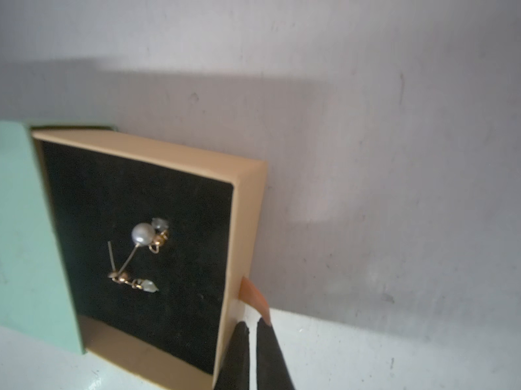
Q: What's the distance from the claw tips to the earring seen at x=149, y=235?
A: Around 0.054 m.
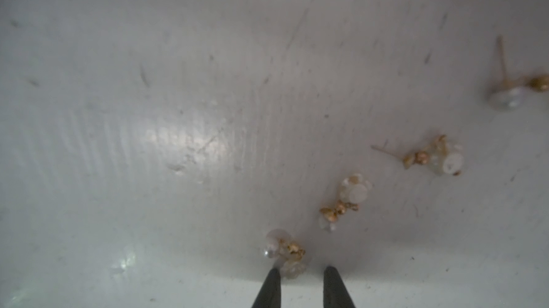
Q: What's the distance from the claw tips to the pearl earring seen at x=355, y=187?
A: Around 0.050 m.
